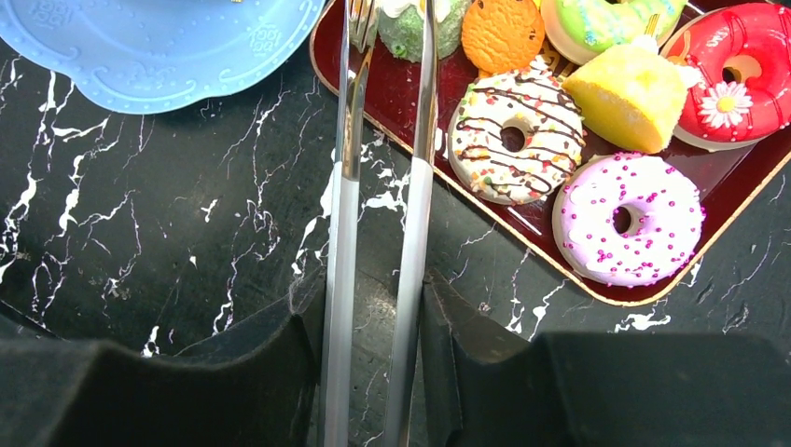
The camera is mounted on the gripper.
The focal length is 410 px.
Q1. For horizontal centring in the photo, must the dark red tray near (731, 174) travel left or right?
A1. left

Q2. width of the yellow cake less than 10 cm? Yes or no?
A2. yes

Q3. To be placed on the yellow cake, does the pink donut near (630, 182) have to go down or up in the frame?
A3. up

